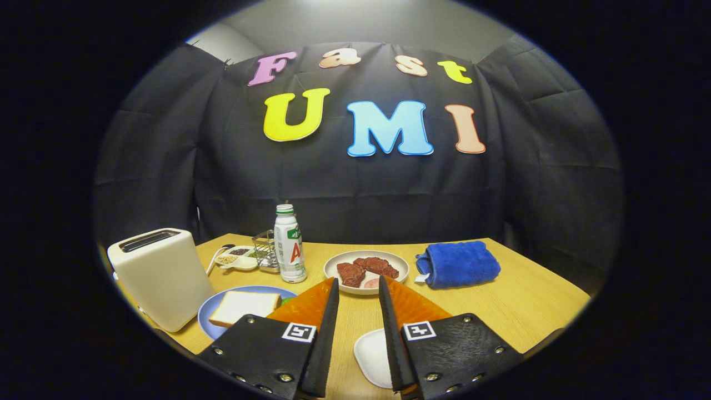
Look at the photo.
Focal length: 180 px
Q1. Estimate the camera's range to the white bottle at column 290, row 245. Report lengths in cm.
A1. 35.4 centimeters.

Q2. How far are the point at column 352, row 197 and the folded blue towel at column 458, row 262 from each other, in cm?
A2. 47.3 centimeters.

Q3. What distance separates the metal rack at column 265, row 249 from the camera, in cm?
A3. 40.4 centimeters.

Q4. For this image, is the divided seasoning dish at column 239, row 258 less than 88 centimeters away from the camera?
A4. Yep.

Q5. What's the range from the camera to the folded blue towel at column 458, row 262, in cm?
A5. 34.4 centimeters.

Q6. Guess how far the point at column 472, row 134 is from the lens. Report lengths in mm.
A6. 675 millimeters.

